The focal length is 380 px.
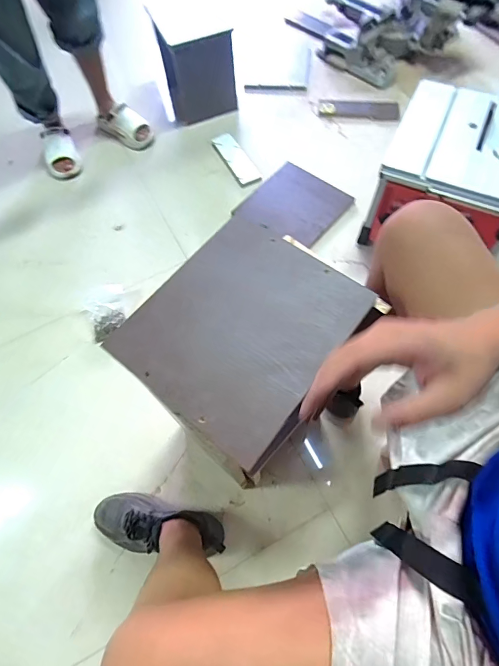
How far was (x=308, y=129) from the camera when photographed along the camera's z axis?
59.55 inches

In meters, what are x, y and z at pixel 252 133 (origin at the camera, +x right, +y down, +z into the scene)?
(0.011, -0.858, 1.632)

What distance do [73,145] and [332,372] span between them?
146.8 centimetres

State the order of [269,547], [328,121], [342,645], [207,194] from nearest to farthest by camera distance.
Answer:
[342,645]
[269,547]
[207,194]
[328,121]

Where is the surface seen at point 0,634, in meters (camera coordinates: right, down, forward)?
(-0.528, 0.636, 0.818)

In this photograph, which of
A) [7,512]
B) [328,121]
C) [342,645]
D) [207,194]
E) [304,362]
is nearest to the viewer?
[342,645]

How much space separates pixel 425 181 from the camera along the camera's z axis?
0.90m

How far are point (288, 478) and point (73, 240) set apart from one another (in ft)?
3.19

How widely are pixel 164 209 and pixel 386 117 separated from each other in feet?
3.02

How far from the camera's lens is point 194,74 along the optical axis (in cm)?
132.0

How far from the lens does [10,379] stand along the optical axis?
41.98 inches

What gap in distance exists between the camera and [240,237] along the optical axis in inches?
23.45

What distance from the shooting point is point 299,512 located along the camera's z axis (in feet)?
2.90

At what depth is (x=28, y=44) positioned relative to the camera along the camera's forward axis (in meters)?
1.09

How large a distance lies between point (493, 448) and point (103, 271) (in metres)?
1.13

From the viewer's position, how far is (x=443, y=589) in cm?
40.1

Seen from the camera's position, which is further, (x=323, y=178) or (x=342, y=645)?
(x=323, y=178)

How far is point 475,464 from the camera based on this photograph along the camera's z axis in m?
0.46

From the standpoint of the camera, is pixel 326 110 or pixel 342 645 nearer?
pixel 342 645

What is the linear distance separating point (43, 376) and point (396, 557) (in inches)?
38.31

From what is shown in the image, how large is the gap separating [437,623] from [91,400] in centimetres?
88.8

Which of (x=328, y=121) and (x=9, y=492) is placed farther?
(x=328, y=121)

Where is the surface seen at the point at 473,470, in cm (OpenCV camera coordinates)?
(26.6, 16.3, 46.0)
